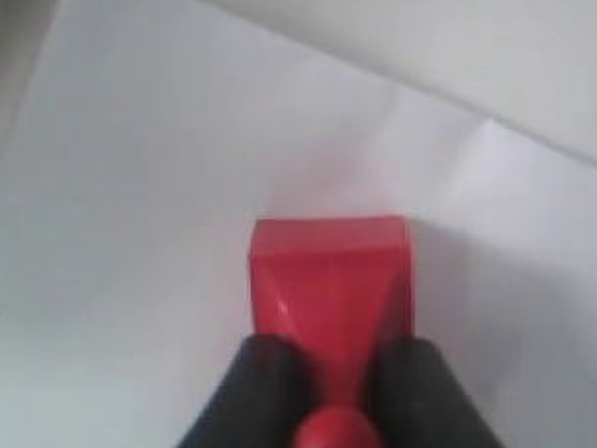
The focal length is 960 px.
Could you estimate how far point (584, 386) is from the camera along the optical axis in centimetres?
13.2

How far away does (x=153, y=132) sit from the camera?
12.1 cm

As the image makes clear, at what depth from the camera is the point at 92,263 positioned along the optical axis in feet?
0.417

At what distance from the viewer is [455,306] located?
12.9cm

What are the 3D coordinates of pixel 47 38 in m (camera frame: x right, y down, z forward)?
(-0.031, -0.023, 0.119)

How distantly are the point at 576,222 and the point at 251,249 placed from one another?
4.3 cm

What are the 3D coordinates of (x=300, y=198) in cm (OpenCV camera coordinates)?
(0.0, -0.3, 12.5)

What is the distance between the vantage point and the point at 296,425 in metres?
0.109

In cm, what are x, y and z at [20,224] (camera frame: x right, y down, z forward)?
(-3.6, 0.0, 12.6)

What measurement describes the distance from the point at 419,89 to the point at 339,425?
0.152 feet

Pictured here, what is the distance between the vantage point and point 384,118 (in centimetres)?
12.2

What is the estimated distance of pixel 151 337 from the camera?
0.129 metres

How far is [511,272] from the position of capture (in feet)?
0.416

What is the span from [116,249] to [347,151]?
0.106 feet

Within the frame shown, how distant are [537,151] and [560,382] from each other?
0.108ft

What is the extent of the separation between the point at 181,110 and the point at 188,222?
0.014 metres

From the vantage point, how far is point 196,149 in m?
0.122

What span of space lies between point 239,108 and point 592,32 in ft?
0.147
